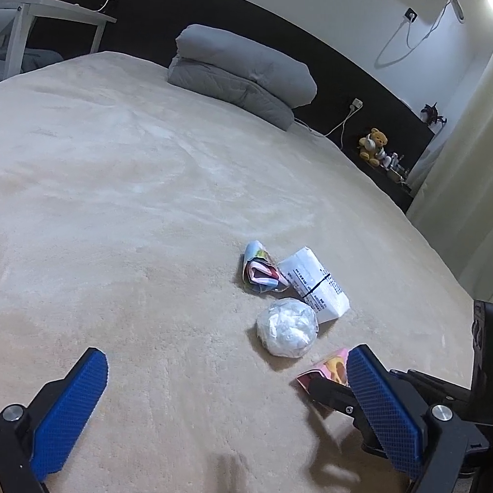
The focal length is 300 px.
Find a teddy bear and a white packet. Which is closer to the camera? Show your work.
Teddy bear: pixel (371, 146), depth ~ 177.9 cm
White packet: pixel (304, 271), depth ~ 28.1 cm
Comparison: 28.1 < 177.9
Closer to the camera: white packet
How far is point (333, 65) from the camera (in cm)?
148.7
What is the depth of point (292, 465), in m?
0.163
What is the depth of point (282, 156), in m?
0.771
